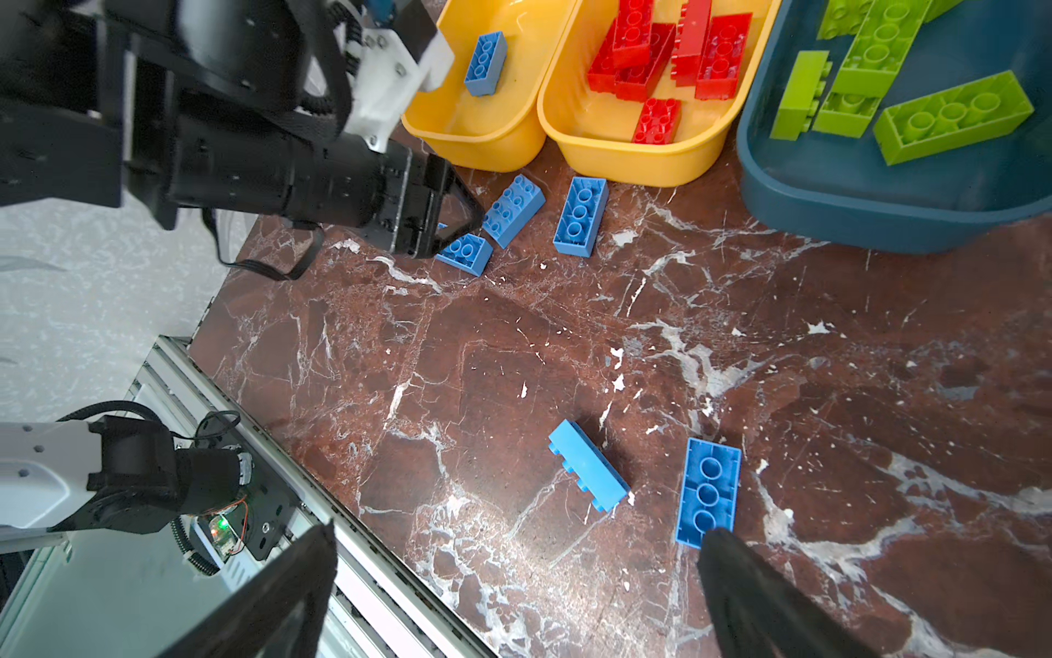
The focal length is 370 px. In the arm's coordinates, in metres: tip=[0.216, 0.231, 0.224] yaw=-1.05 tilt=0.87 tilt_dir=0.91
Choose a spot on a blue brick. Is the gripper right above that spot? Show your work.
Blue brick: pixel (586, 462)
Where the gripper would land: (616, 492)
Offset right in the picture ≈ -0.020 m
Offset up in the picture ≈ 0.018 m
Picture right, in the arm's axes = (cos(yaw), sin(yaw)) = (cos(-1.05), sin(-1.05)) = (0.498, -0.867)
Picture up, in the arm's axes = (-sin(yaw), cos(yaw)) = (0.867, 0.498)
Move = offset right · picture right + offset up · picture up = -0.020 · (0.498, -0.867) + 0.018 · (0.867, 0.498) = (0.006, 0.026) m
Goal = tip + move = (0.216, 0.231) + (0.006, 0.026) = (0.222, 0.257) m
Distance to move = √(0.006² + 0.026²) = 0.027 m
Lined up (within 0.02 m)? 0.027 ≥ 0.02, so no
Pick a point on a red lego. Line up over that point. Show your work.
Red lego: pixel (729, 30)
Where the gripper would land: (616, 492)
Offset right in the picture ≈ 0.125 m
Offset up in the picture ≈ 0.349 m
Picture right, in the arm's axes = (cos(yaw), sin(yaw)) = (cos(-1.05), sin(-1.05)) = (0.498, -0.867)
Picture up, in the arm's axes = (-sin(yaw), cos(yaw)) = (0.867, 0.498)
Move = offset right · picture right + offset up · picture up = 0.125 · (0.498, -0.867) + 0.349 · (0.867, 0.498) = (0.365, 0.065) m
Goal = tip + move = (0.216, 0.231) + (0.365, 0.065) = (0.581, 0.296) m
Distance to move = √(0.365² + 0.065²) = 0.371 m
Lined up already (within 0.02 m)? 0.371 ≥ 0.02, so no
